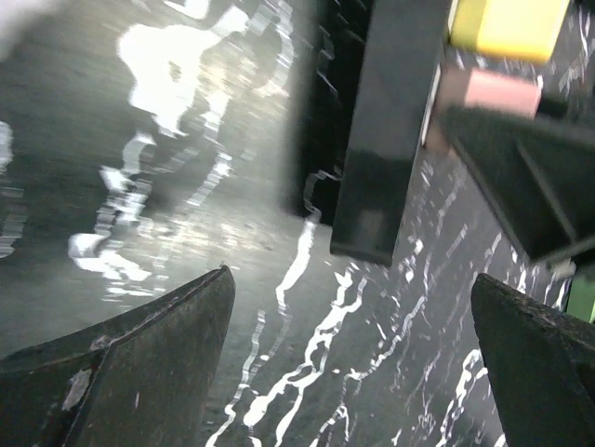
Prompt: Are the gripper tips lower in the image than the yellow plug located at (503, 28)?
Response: Yes

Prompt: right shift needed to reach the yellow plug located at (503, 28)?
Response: Yes

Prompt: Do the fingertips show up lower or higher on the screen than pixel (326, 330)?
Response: Higher

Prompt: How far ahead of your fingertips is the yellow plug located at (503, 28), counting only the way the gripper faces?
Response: 82 mm

